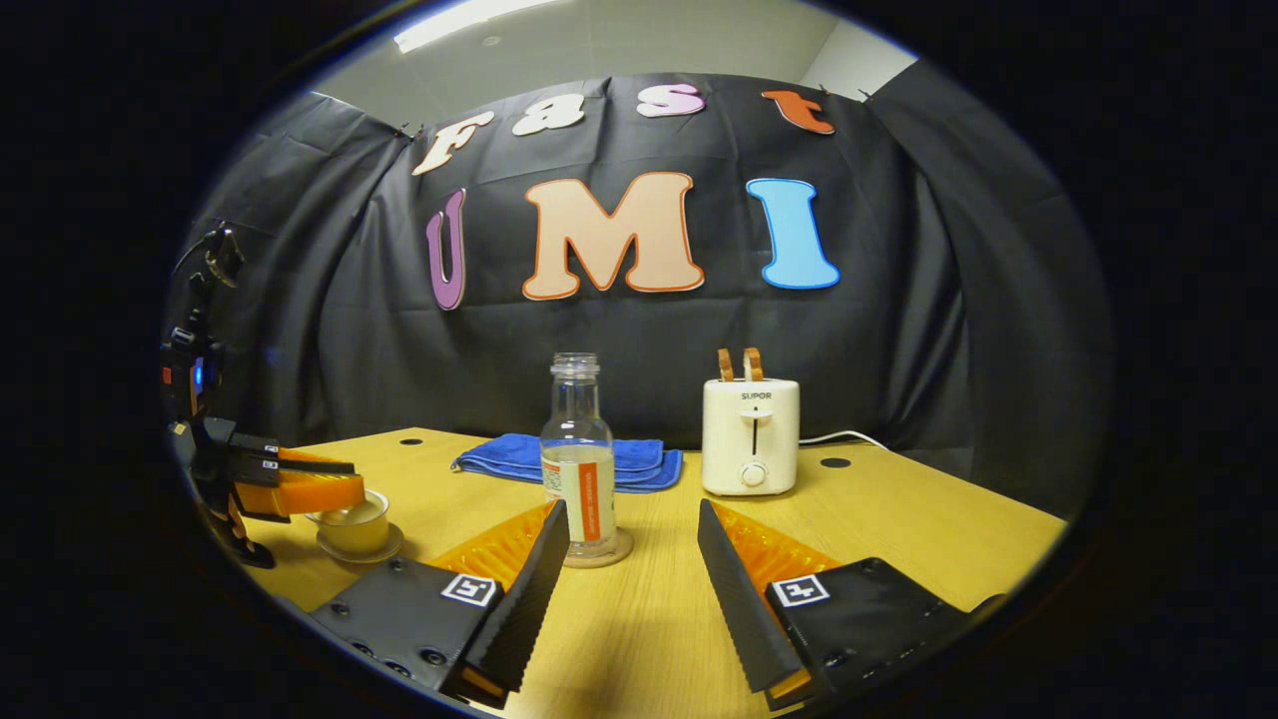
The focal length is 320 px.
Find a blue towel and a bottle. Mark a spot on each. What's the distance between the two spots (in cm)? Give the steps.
Blue towel: pixel (645, 467), depth ≈ 47.6 cm
Bottle: pixel (579, 475), depth ≈ 23.6 cm
Gap in the image plane ≈ 9.8 cm
Depth gap = 47.6 - 23.6 = 24.0 cm
Total distance = √(gap in the image plane² + depth gap²) = √(9.8² + 24.0²) = 25.9 cm
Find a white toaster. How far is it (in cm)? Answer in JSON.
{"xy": [747, 407], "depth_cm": 37.5}
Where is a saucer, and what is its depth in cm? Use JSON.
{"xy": [396, 535], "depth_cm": 20.2}
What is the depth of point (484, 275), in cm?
68.1
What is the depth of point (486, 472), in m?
0.46
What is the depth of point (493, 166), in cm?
67.4
